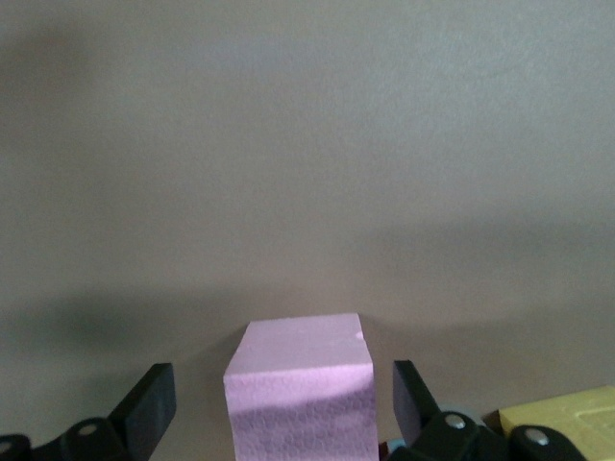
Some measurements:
Estimate the camera's range to the pink block. (Unit: mm) A rough figure will do. Don't use digits.
One hundred forty-five millimetres
Tell me the sideways offset of the pink block relative to the end effector. (Unit: mm) A rough figure will do. Don't use digits.
Seven millimetres right
